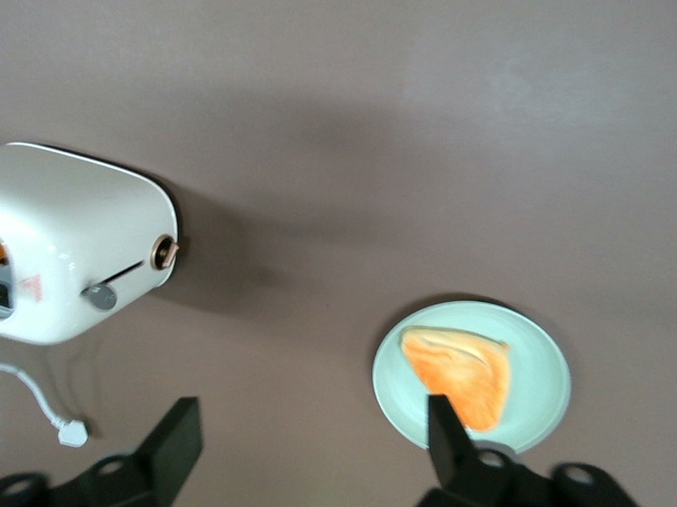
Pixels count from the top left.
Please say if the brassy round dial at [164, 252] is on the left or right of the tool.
Left
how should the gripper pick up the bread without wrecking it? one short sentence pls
Grip it lightly by its edges so it doesn't get squashed or torn.
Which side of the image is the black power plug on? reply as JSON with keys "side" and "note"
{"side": "left", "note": "the plug is white, not black"}
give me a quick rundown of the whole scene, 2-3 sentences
A white toaster sits at the left edge of a plain greyish-brown surface, with a white cord and plug lying near it. Toward the lower right, a slice of bread rests on a pale mint-green plate. Two black gripper fingers reach in from the bottom, one of them overlapping the plate in view.
